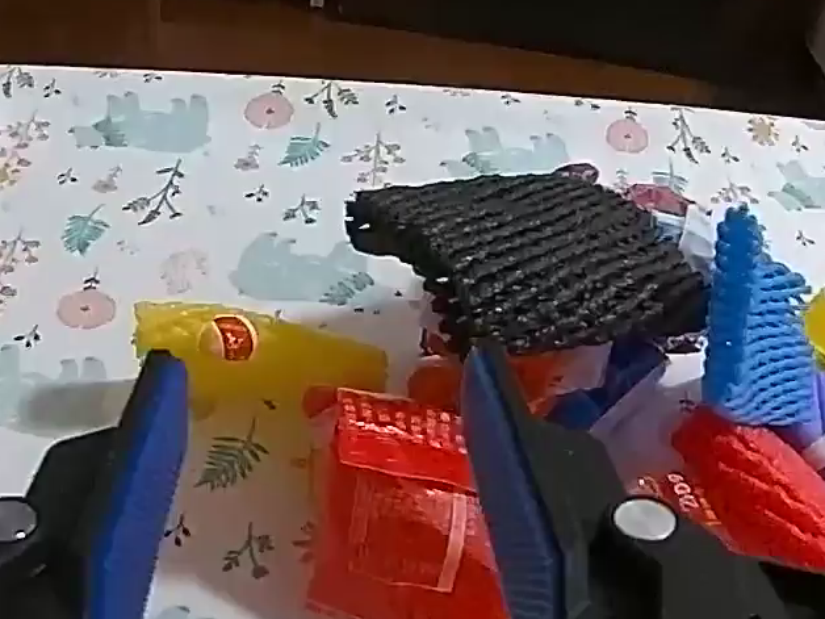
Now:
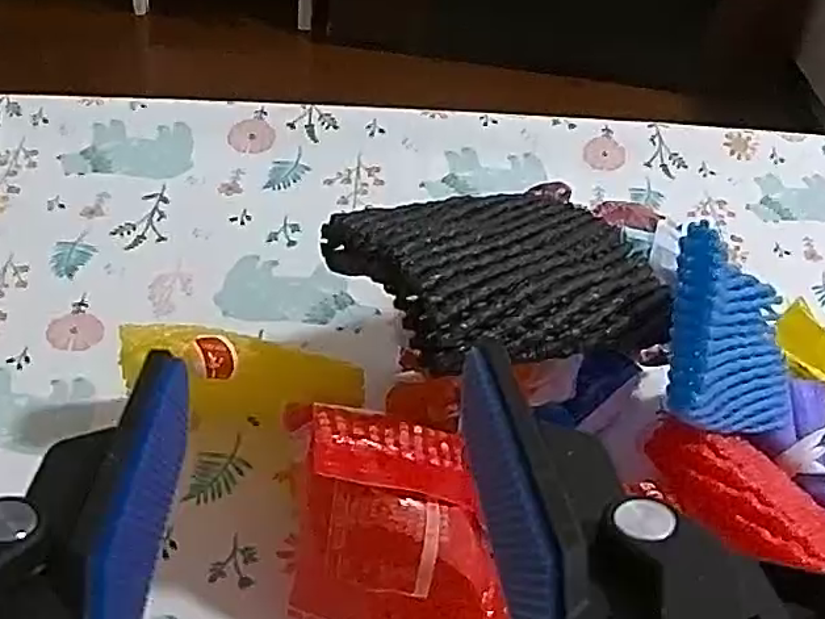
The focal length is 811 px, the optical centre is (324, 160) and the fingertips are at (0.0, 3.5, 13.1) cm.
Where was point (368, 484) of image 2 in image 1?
[392, 474]
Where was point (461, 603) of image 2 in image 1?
[485, 598]
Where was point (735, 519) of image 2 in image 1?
[762, 514]
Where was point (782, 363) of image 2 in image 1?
[810, 354]
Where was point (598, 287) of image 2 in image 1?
[631, 272]
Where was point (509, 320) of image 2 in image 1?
[543, 304]
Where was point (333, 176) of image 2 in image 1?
[351, 153]
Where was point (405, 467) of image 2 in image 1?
[431, 455]
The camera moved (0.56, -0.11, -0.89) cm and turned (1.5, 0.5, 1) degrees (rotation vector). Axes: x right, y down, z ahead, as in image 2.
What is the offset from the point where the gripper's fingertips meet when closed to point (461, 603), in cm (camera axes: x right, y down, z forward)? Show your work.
Same point in image 1: (485, 598)
Lens distortion: too large to triangulate
Depth ~ 18.6 cm
Right of the camera ~ 3.6 cm
Down from the camera ~ 11.5 cm
From the fingertips = (right, down, depth) - fingertips = (3.6, 11.5, 18.6) - (0.0, 3.5, 13.1) = (3.6, 8.0, 5.5) cm
If I closed now, would that point be between the fingertips? no
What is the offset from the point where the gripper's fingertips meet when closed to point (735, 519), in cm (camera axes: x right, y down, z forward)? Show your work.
Same point in image 1: (762, 514)
Lens distortion: too large to triangulate
Depth ~ 19.7 cm
Right of the camera ~ 12.0 cm
Down from the camera ~ 10.4 cm
From the fingertips = (right, down, depth) - fingertips = (12.0, 10.4, 19.7) - (0.0, 3.5, 13.1) = (12.0, 6.9, 6.6) cm
If I closed now, would that point be between the fingertips? no
